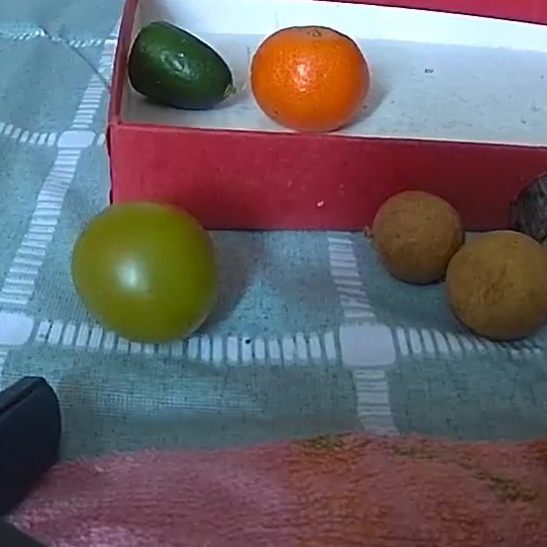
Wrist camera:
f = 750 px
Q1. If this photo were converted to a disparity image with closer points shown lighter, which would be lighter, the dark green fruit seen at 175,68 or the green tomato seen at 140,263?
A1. the green tomato

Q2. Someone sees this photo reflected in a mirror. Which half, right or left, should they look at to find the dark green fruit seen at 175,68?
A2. right

